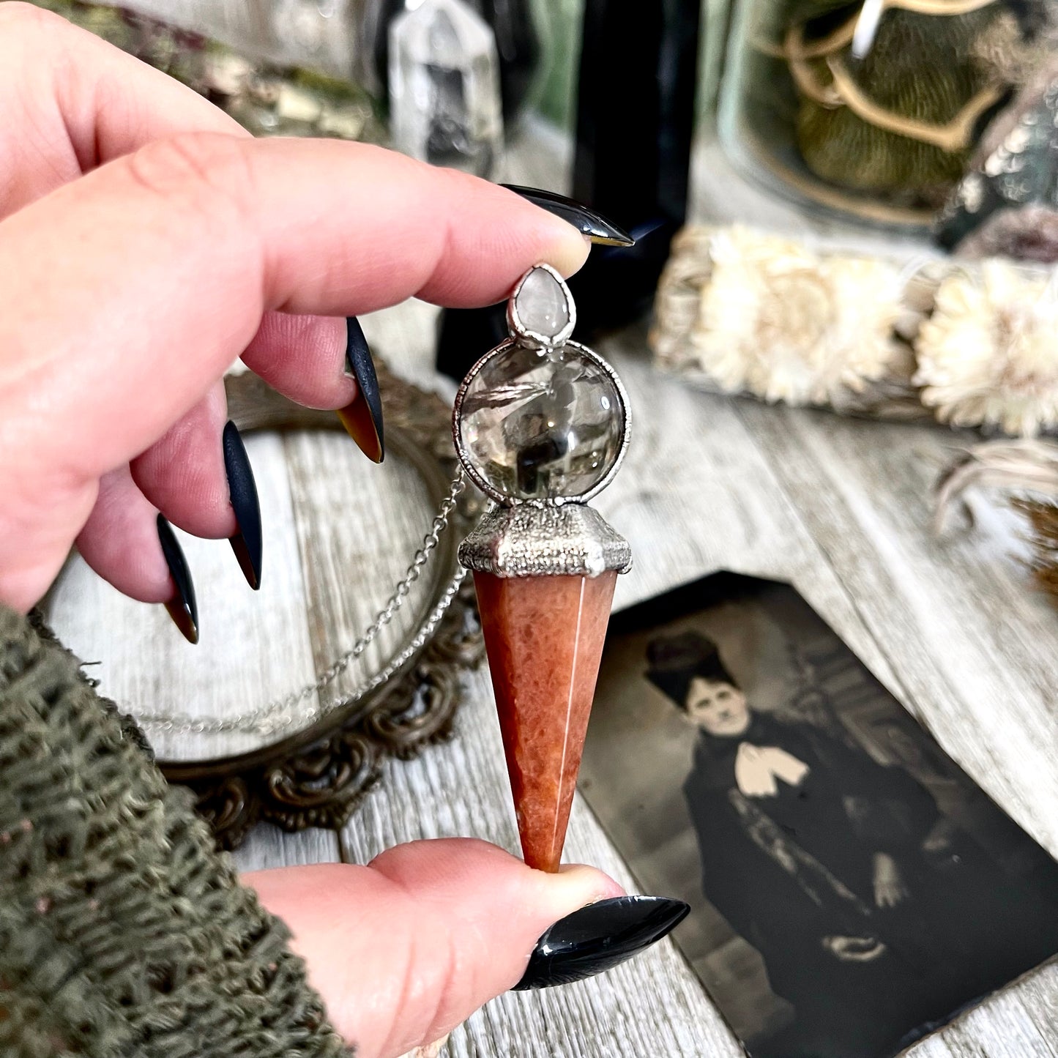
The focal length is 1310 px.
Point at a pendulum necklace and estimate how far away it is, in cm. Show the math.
Position in the image: (513, 556)
Edge pixels: (526, 861), (568, 290)
Size in the image = √((568 - 526)² + (861 - 290)²) = 573 px
Actual size ≈ 6.7 cm
Depth = focal length × actual size / size in the image = 1310 × 6.7 / 573 = 15.3 cm
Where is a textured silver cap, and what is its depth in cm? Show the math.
Position in the image: (544, 542)
Edge pixels: (463, 542), (630, 548)
Size in the image = √((630 - 463)² + (548 - 542)²) = 167 px
Actual size ≈ 1.9 cm
Depth = focal length × actual size / size in the image = 1310 × 1.9 / 167 = 14.9 cm
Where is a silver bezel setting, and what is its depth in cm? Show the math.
Position in the image: (551, 498)
Edge pixels: (456, 452), (627, 399)
Size in the image = √((627 - 456)² + (452 - 399)²) = 179 px
Actual size ≈ 2.1 cm
Depth = focal length × actual size / size in the image = 1310 × 2.1 / 179 = 15.4 cm
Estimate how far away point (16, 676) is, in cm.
12.1
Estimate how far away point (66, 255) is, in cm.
12.4
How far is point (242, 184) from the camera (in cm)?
13.2
